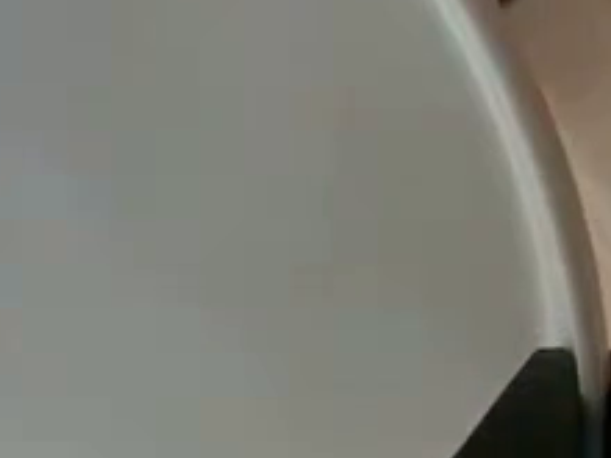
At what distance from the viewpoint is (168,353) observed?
150 mm

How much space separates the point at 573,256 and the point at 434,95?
2.5 cm

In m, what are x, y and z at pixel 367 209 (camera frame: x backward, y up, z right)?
(-0.117, 0.002, 0.008)

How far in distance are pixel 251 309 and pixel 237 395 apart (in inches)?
0.61

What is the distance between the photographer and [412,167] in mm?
111

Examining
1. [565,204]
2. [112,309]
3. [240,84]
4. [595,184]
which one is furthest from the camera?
[595,184]

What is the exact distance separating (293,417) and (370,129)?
0.05m

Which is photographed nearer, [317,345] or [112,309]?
[317,345]

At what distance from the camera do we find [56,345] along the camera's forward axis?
6.38 inches

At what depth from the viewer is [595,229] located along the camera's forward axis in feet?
1.12

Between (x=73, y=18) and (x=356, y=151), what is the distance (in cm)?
4.8

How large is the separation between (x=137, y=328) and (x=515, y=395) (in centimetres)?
7.9

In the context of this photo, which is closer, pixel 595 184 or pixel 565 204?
pixel 565 204

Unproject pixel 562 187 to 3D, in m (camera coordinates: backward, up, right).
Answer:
(-0.094, 0.005, 0.028)

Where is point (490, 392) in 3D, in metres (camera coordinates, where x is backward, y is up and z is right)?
(-0.112, -0.021, 0.023)

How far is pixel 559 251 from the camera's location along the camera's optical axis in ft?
0.31

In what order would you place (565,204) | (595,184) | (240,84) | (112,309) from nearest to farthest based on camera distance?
(565,204)
(240,84)
(112,309)
(595,184)

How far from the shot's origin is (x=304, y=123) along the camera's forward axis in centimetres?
11.9

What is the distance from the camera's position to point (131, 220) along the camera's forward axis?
14.6 cm

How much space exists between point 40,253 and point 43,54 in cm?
3.4

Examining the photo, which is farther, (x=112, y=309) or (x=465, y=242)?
(x=112, y=309)

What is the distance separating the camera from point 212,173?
13.2 centimetres

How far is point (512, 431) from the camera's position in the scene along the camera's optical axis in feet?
0.26
